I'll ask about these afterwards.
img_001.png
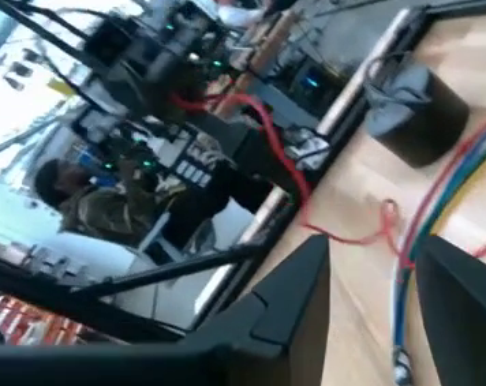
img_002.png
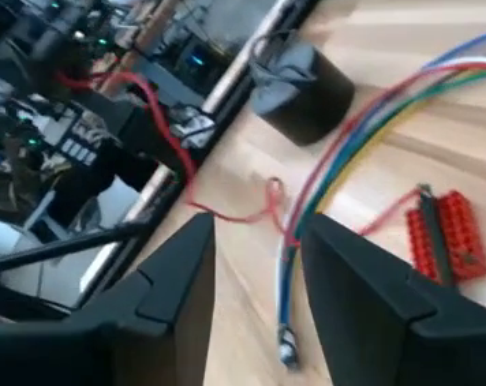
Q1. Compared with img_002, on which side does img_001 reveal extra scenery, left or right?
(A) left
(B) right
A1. A

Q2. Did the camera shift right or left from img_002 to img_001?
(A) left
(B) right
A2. A

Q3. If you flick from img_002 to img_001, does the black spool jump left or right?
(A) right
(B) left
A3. A

